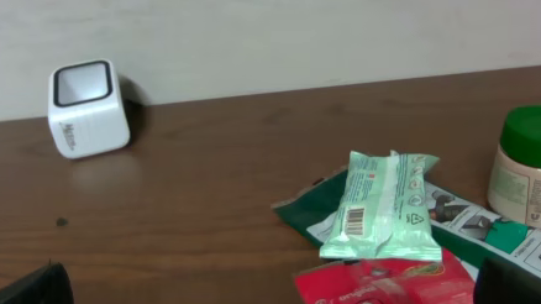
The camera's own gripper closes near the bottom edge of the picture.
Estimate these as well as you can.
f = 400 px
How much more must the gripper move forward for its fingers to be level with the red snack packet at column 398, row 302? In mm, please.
Approximately 98 millimeters.

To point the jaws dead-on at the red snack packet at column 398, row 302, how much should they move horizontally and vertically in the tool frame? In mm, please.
Correction is 73 millimeters to the right and 100 millimeters down.

